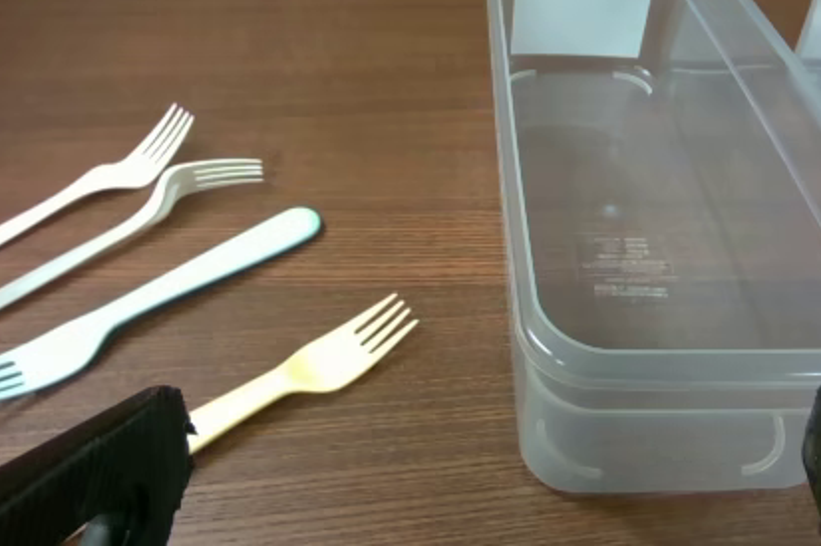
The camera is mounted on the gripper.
the white fork at [126, 175] side-to-side offset: Left: 8 in
the container at [722, 286] side-to-side offset: Right: 4 in
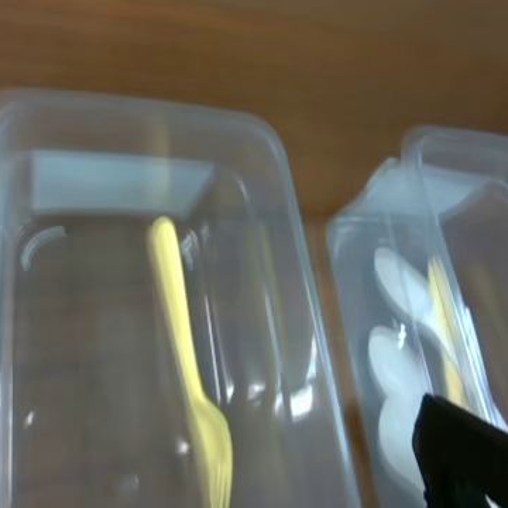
the container at [466, 225] side-to-side offset: Right: 9 in
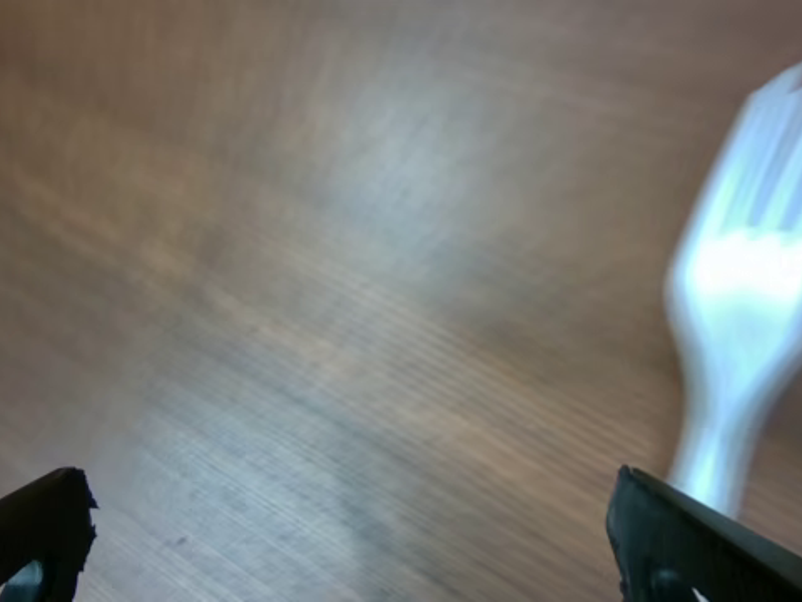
the white fork at [784, 211] side-to-side offset: Right: 4 in
